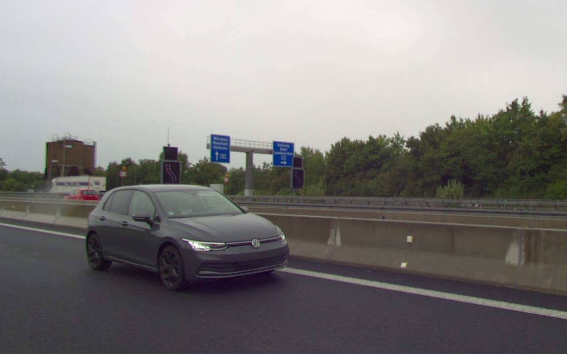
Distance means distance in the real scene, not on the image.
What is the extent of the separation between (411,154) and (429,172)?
5.41 m

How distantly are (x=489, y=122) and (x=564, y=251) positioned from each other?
5548 centimetres

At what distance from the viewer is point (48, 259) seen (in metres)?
11.0

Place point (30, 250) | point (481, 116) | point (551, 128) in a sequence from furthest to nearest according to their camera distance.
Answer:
point (481, 116), point (551, 128), point (30, 250)

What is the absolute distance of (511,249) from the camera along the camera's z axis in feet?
21.4

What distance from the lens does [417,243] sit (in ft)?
25.3

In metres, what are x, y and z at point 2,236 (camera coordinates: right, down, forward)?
(-8.55, 1.78, 16.62)

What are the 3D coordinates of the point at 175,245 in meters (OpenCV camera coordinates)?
(-1.56, 0.99, 7.65)

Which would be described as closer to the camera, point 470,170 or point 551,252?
point 551,252

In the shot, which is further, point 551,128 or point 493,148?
point 493,148

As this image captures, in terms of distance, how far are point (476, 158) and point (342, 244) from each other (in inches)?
2038

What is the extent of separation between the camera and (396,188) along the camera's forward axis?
70199mm

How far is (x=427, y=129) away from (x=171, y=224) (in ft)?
201

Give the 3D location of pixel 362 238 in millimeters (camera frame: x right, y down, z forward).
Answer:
(1389, 1057, 8611)

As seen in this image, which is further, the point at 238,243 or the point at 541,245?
the point at 238,243

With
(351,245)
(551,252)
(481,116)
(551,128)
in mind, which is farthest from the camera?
(481,116)

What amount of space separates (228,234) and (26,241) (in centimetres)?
912

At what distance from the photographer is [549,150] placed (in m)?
49.7

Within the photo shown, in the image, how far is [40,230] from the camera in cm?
1851

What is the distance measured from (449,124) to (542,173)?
18.4m

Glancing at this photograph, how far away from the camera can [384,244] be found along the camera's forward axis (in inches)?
322

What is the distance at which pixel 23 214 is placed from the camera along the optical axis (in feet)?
74.4

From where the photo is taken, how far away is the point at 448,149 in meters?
58.7
